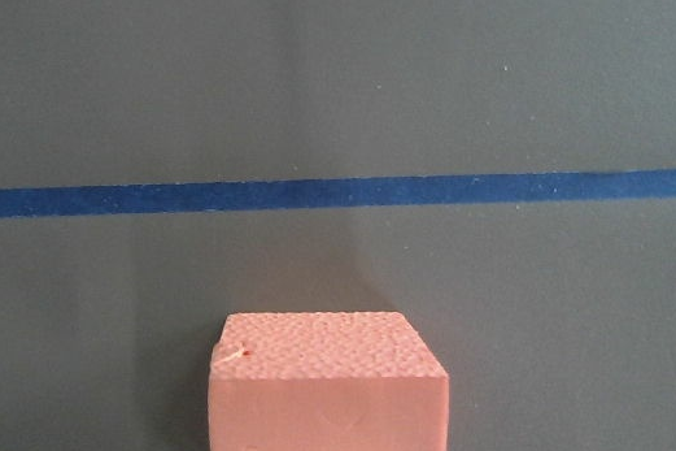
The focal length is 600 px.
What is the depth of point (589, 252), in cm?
20.8
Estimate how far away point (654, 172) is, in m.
0.208
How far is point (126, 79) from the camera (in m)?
0.204
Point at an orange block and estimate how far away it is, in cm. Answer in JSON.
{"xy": [318, 394], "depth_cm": 15.1}
